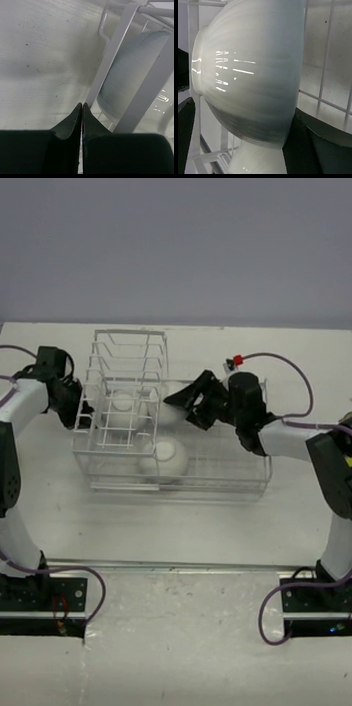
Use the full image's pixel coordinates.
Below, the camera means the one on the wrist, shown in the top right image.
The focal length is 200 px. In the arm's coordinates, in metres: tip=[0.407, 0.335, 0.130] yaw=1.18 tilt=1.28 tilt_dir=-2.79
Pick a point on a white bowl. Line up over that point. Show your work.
White bowl: at (248, 59)
Where the gripper would land: (344, 86)
Gap right in the picture ≈ 0.037 m, ignoring height (the point only appears left of the landing spot because of the viewpoint)
Gap up in the picture ≈ 0.028 m
Picture right, in the arm's axes = (cos(yaw), sin(yaw)) = (cos(1.18), sin(1.18)) = (0.381, 0.925)
Picture up, in the arm's axes = (-sin(yaw), cos(yaw)) = (-0.925, 0.381)
Move = gap right · picture right + gap up · picture up = 0.037 · (0.381, 0.925) + 0.028 · (-0.925, 0.381) = (-0.012, 0.045) m
New position = tip + move = (0.407, 0.335) + (-0.012, 0.045) = (0.395, 0.380) m
Distance to move = √((-0.012)² + 0.045²) = 0.047 m
Lined up before the move (within 0.02 m)? 0.047 ≥ 0.02, so no
